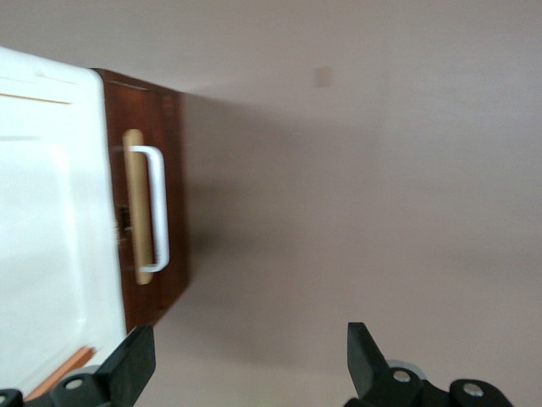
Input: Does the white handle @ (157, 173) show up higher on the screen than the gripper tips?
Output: yes
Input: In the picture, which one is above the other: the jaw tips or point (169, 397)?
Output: the jaw tips
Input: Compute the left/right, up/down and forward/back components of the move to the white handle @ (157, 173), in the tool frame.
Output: 13.4 centimeters to the left, 5.3 centimeters up, 26.6 centimeters forward
